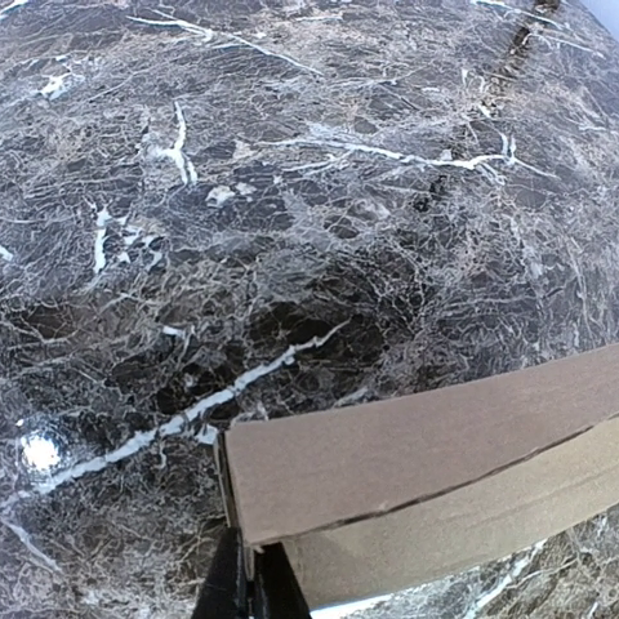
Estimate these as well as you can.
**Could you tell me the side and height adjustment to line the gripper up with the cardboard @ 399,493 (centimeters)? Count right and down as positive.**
(3.0, -1.8)

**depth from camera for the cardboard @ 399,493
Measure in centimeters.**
8.4

